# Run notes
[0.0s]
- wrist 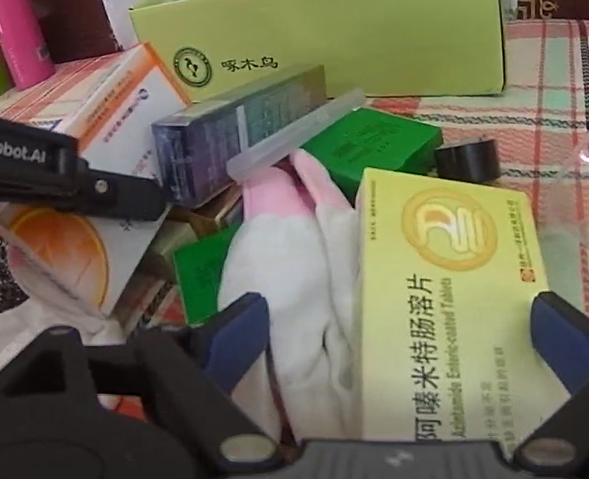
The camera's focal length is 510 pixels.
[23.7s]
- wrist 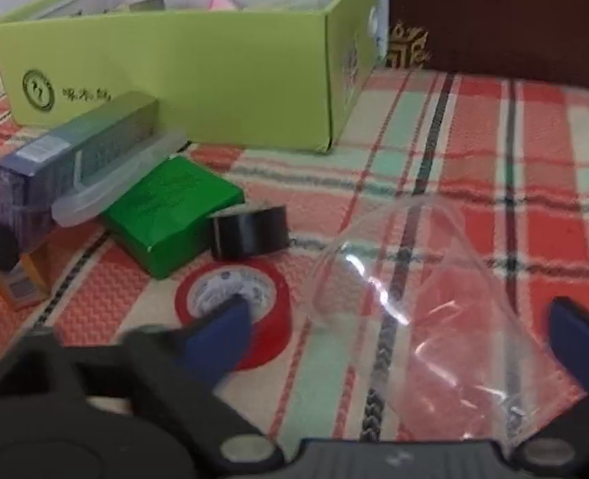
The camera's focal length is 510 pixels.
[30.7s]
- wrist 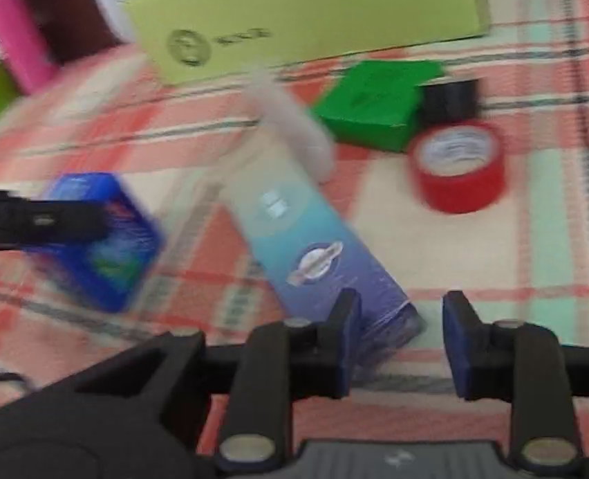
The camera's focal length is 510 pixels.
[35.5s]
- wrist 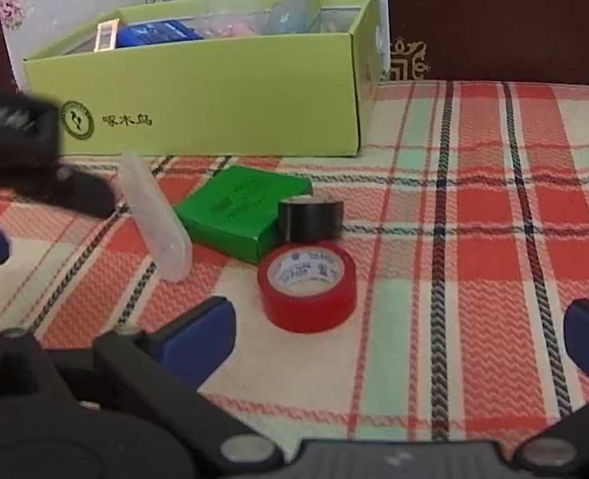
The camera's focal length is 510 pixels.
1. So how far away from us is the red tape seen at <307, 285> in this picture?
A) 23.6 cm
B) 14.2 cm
A
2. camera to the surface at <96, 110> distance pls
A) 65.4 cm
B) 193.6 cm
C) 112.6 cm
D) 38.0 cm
D
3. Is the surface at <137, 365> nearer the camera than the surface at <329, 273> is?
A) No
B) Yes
B
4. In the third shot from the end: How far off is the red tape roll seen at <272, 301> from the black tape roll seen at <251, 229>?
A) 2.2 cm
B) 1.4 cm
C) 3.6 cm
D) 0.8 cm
C
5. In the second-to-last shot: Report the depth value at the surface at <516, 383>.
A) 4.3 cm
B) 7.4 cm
B
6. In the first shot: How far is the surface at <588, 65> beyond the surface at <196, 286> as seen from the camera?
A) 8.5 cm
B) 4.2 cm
A
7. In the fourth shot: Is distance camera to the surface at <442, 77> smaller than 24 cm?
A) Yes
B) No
B
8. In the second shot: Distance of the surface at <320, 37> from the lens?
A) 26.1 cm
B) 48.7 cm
A
